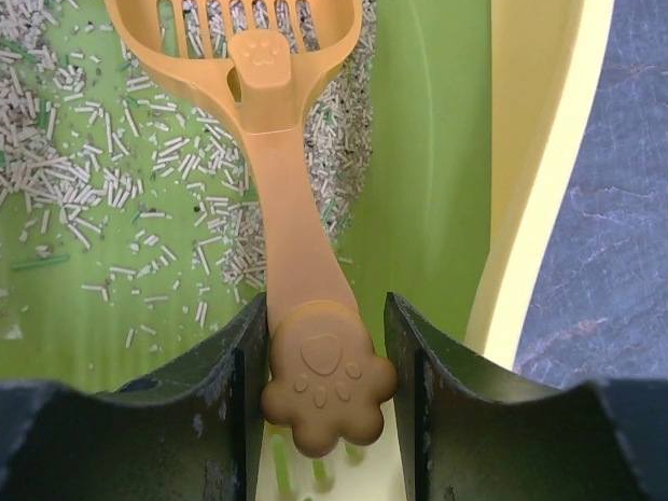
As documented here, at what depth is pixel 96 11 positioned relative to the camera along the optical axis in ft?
0.600

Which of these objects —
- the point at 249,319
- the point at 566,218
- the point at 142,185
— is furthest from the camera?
the point at 566,218

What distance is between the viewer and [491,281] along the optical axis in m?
0.138

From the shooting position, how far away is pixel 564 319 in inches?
11.93

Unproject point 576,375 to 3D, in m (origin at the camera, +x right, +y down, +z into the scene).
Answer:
(0.180, 0.093, 0.308)

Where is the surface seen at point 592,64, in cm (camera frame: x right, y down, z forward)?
(7.2, -5.2, 11.6)

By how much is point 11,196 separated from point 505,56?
205 mm

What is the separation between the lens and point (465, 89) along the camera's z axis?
0.609 feet

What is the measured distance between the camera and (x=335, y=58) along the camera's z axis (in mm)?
182

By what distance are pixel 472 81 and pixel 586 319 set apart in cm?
22.2

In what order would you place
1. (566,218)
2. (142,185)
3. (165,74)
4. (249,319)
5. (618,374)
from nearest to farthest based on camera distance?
(249,319), (165,74), (142,185), (566,218), (618,374)

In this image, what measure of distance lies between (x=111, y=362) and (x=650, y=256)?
1.295 feet

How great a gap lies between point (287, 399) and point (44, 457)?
8.0 cm

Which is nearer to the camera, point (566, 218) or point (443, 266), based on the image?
point (443, 266)

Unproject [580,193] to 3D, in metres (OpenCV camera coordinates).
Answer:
(0.183, -0.042, 0.311)

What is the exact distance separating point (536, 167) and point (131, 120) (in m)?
0.166

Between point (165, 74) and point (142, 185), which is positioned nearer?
point (165, 74)

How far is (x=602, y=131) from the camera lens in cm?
32.1

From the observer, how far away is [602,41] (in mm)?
116

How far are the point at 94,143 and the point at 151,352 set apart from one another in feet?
0.318

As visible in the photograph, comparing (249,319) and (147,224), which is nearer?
(249,319)

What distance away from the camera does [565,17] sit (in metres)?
0.115

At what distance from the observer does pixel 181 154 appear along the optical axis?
19.7cm
